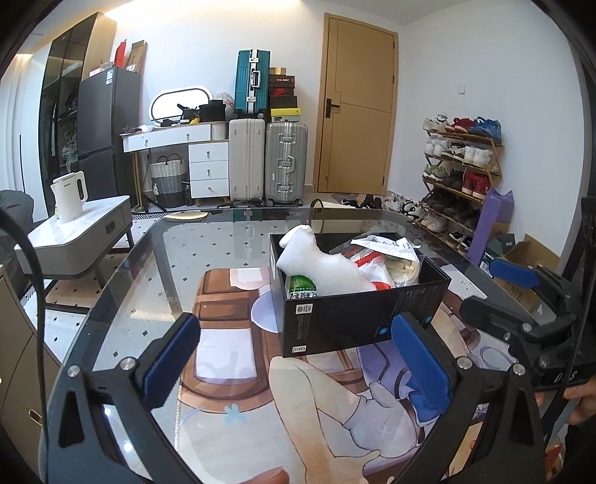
how far apart the point at <393, 269> and the point at <472, 193>
Report lengths in inches.
59.2
Checking: how far is the point at <173, 250> from my camera right now in inches?
14.8
Is the point at <179, 238> nearer the camera than the point at <276, 173>, or is it the reverse?
point at <179, 238>
distance camera the point at <440, 335>
Report lengths in inches.
8.7
Report the point-to-point distance between the point at <440, 335> and the point at <173, 250>. Report lengths in inches.
17.2
depth from camera for the point at <393, 269>
Report lengths in inches.
9.0
Can you tell me whether the point at <472, 193> or the point at <325, 438> is closer to the camera?
point at <325, 438>
how far the point at <325, 438> from the point at <276, 173>
Report lengths in inches.
73.9
